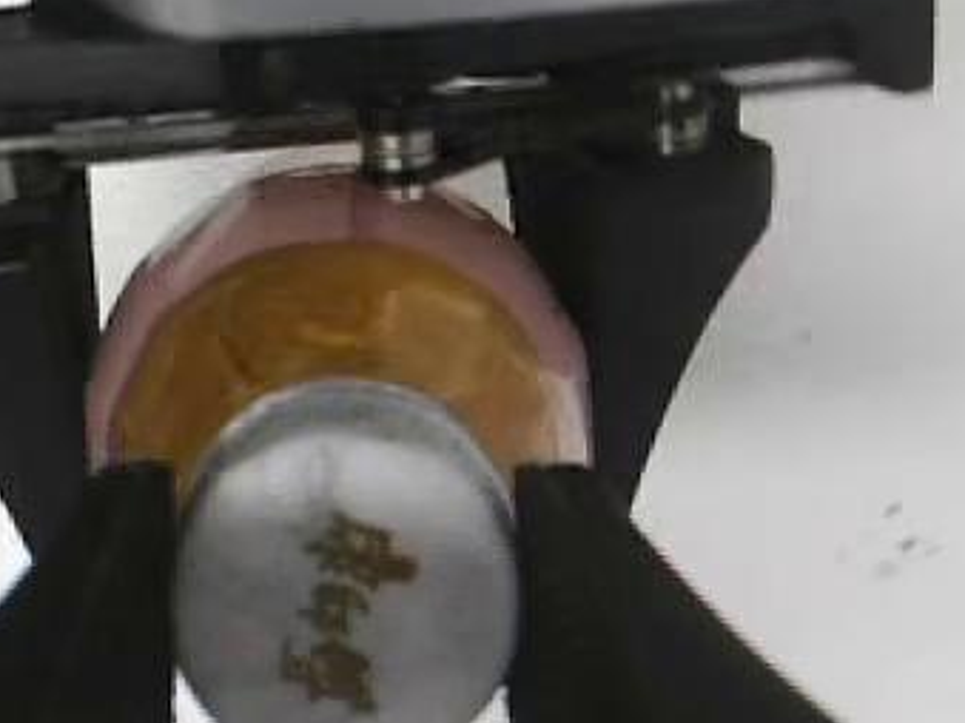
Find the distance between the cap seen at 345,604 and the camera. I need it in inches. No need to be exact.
Close to 5 inches.

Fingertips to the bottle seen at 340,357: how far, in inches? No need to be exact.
Around 1 inch to the bottle seen at 340,357.

